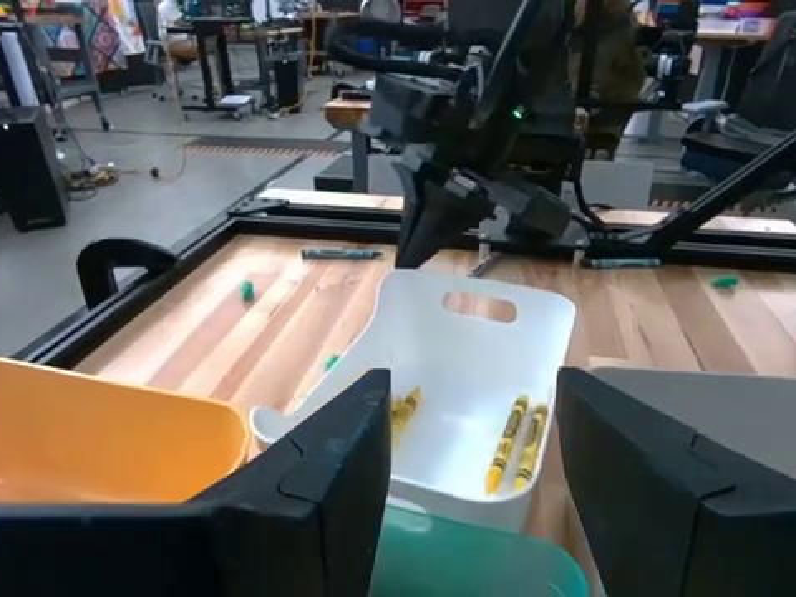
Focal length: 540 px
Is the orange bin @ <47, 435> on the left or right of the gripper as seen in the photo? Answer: Left
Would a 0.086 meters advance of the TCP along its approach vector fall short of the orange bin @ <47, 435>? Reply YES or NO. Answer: YES
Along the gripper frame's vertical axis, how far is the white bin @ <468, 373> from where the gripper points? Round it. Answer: 0.14 meters down
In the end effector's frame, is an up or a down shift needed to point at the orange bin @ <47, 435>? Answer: Down
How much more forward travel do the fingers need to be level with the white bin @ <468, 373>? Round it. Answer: 0.28 meters
